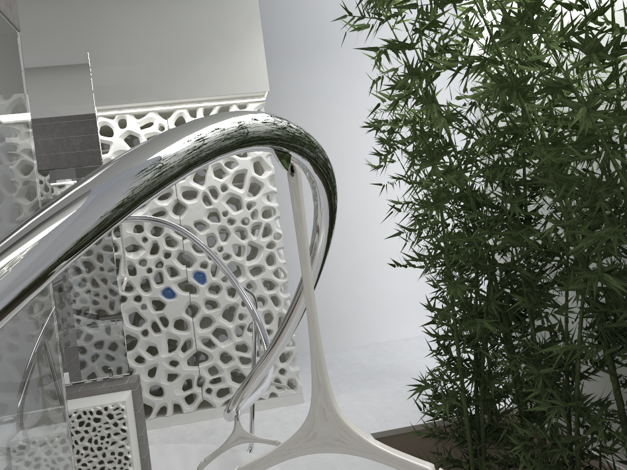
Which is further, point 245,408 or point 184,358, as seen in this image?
point 184,358

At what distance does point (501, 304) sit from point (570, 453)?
957mm

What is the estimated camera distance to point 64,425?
6.31 feet

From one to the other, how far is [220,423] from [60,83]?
3553 mm

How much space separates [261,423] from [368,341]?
3.21 metres

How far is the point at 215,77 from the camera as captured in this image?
18.1 feet

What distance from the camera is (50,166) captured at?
3.52 m

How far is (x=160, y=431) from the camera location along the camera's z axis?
5.67 metres

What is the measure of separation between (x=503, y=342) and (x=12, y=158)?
2.87 meters

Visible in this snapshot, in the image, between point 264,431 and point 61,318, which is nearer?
point 61,318

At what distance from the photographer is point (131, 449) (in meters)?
3.23

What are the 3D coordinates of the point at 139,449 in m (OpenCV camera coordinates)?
(-1.02, 1.26, 3.47)

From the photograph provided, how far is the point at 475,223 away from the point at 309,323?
2.83m

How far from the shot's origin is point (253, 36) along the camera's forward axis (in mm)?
5575

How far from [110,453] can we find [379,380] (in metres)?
3.80

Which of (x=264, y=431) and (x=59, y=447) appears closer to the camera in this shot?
(x=59, y=447)

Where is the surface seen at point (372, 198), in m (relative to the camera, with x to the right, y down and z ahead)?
(0.85, -0.53, 8.52)

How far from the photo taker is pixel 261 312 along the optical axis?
5964 millimetres

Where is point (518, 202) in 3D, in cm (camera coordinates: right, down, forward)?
(111, -18, 318)

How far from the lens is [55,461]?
1.78 m

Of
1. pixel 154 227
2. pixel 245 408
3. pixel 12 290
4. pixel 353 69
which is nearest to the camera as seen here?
pixel 12 290

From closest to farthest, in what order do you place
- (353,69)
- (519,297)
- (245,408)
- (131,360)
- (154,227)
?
(519,297) < (245,408) < (131,360) < (154,227) < (353,69)

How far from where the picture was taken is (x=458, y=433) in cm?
356
